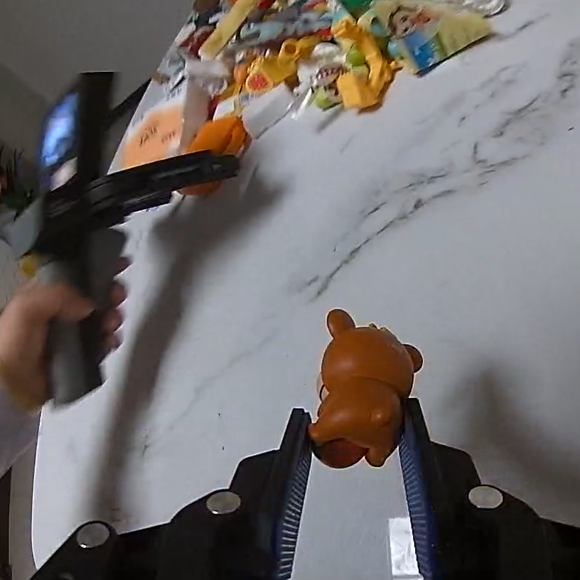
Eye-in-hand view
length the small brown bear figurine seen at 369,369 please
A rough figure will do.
42 millimeters

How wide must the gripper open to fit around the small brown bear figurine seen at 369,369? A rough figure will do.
24 millimeters

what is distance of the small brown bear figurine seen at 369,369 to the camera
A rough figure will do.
127 millimeters

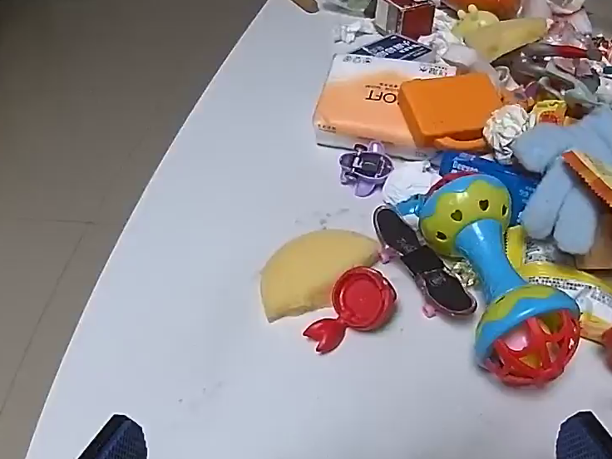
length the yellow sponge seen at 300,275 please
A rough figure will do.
81 millimeters

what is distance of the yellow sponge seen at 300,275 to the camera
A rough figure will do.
322 millimeters

